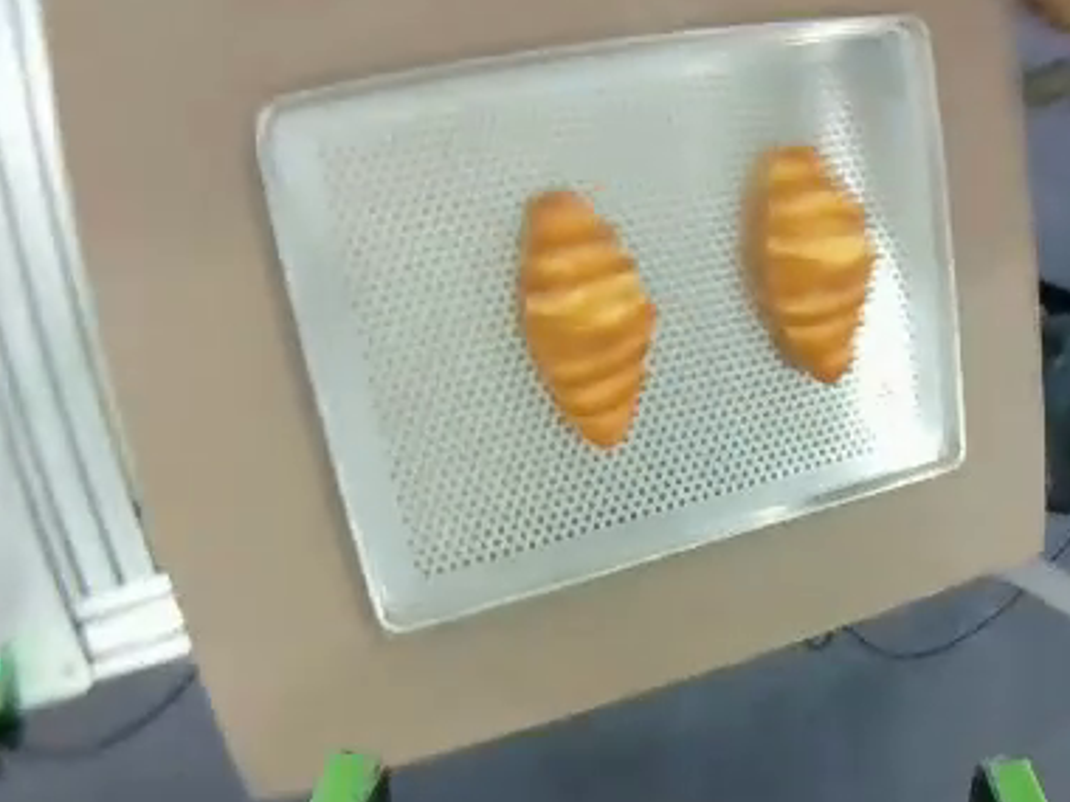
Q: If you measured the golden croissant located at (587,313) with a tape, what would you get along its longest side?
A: Around 13.0 cm.
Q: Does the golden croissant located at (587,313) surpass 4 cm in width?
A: Yes.
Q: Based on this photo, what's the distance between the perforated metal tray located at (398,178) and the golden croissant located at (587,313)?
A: Around 12.7 cm.
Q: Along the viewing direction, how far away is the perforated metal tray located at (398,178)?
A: Around 51.7 cm.
